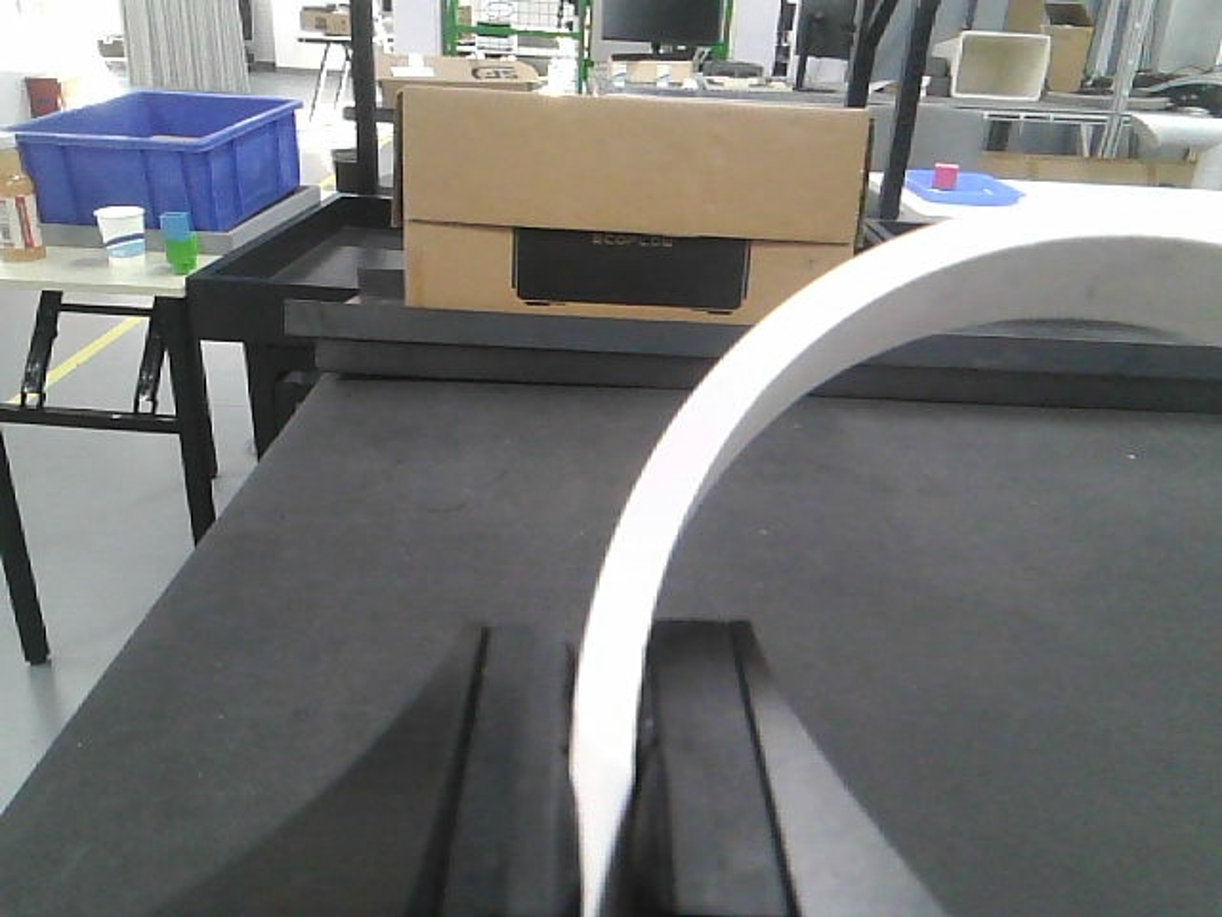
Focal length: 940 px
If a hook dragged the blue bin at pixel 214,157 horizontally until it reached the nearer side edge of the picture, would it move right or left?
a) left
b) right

a) left

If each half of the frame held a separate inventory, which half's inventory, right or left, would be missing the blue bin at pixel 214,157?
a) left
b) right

b) right

